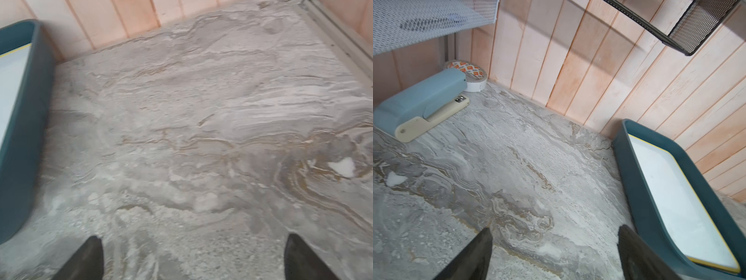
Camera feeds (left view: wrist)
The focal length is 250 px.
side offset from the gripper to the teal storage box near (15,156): Left by 19 cm
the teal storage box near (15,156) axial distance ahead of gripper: 15 cm
